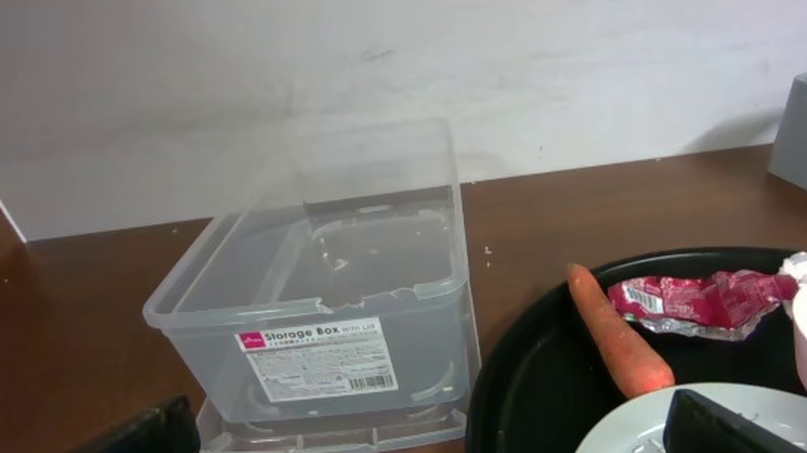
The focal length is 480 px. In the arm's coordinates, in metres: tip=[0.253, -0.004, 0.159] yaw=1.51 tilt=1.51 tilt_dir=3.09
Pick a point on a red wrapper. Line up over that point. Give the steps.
Red wrapper: at (717, 306)
Spot straight below the gripper: below the picture
Offset right in the picture ≈ 0.183 m
Offset up in the picture ≈ 0.212 m
Picture right, in the arm's axes = (cos(yaw), sin(yaw)) = (cos(1.51), sin(1.51)) = (0.061, 0.998)
Picture up, in the arm's axes = (-sin(yaw), cos(yaw)) = (-0.998, 0.061)
Move = offset right × picture right + offset up × picture up = 0.183 × (0.061, 0.998) + 0.212 × (-0.998, 0.061) = (-0.200, 0.196) m
Goal = tip + move = (0.253, -0.004) + (-0.200, 0.196) = (0.053, 0.192) m
Distance to move = √((-0.200)² + 0.196²) = 0.280 m
Already lined up (within 0.02 m)? 0.280 ≥ 0.02, so no
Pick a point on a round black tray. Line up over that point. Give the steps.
Round black tray: at (544, 394)
Spot straight below the gripper: below the picture
Offset right in the picture ≈ 0.050 m
Offset up in the picture ≈ 0.160 m
Picture right, in the arm's axes = (cos(yaw), sin(yaw)) = (cos(1.51), sin(1.51)) = (0.061, 0.998)
Picture up, in the arm's axes = (-sin(yaw), cos(yaw)) = (-0.998, 0.061)
Move = offset right × picture right + offset up × picture up = 0.050 × (0.061, 0.998) + 0.160 × (-0.998, 0.061) = (-0.157, 0.060) m
Goal = tip + move = (0.253, -0.004) + (-0.157, 0.060) = (0.096, 0.056) m
Distance to move = √((-0.157)² + 0.060²) = 0.168 m
Already lined up (within 0.02 m)? 0.168 ≥ 0.02, so no
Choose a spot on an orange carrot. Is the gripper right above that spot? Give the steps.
Orange carrot: at (639, 372)
Spot straight below the gripper: below the picture
Offset right in the picture ≈ 0.104 m
Offset up in the picture ≈ 0.146 m
Picture right, in the arm's axes = (cos(yaw), sin(yaw)) = (cos(1.51), sin(1.51)) = (0.061, 0.998)
Picture up, in the arm's axes = (-sin(yaw), cos(yaw)) = (-0.998, 0.061)
Move = offset right × picture right + offset up × picture up = 0.104 × (0.061, 0.998) + 0.146 × (-0.998, 0.061) = (-0.139, 0.113) m
Goal = tip + move = (0.253, -0.004) + (-0.139, 0.113) = (0.114, 0.109) m
Distance to move = √((-0.139)² + 0.113²) = 0.179 m
Lined up (within 0.02 m)? 0.179 ≥ 0.02, so no
